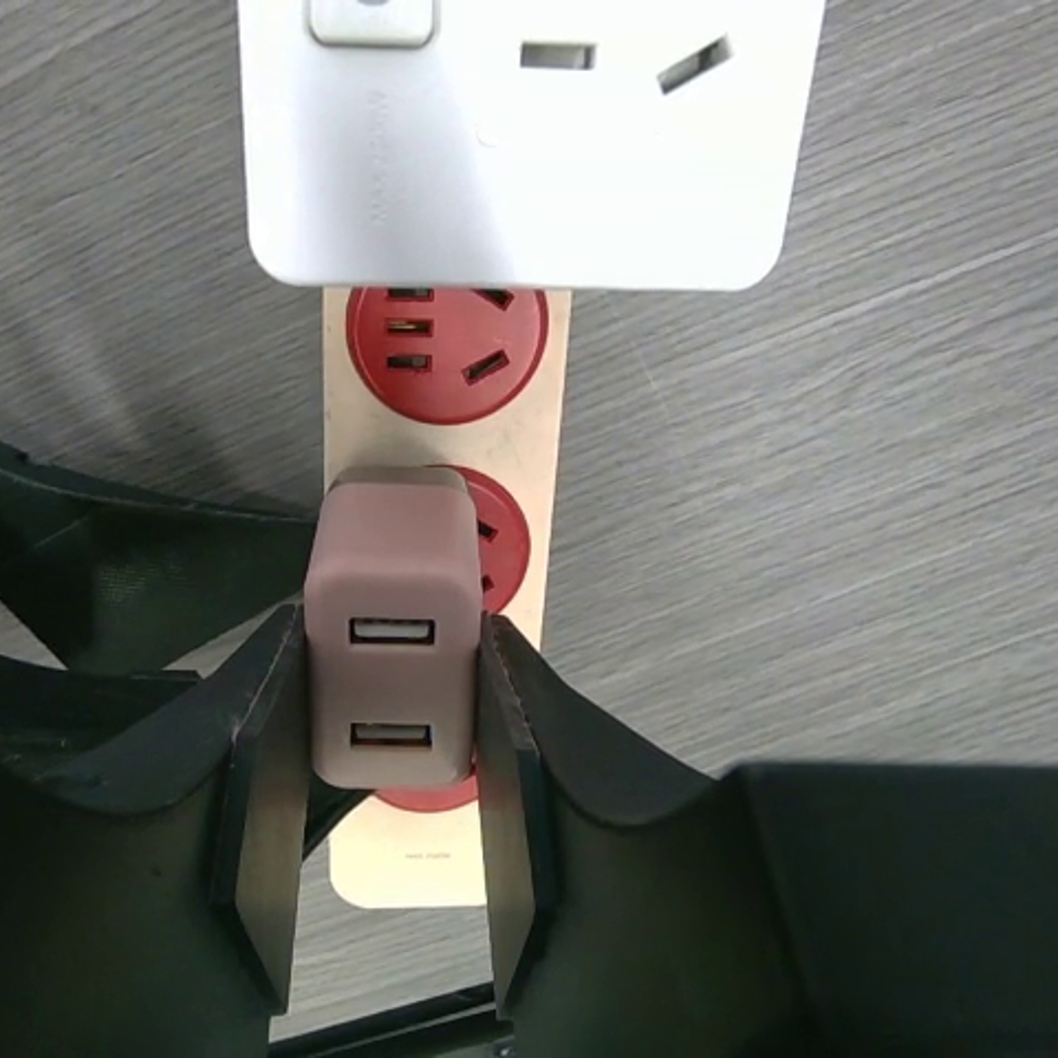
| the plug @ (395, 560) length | 0.05 metres |
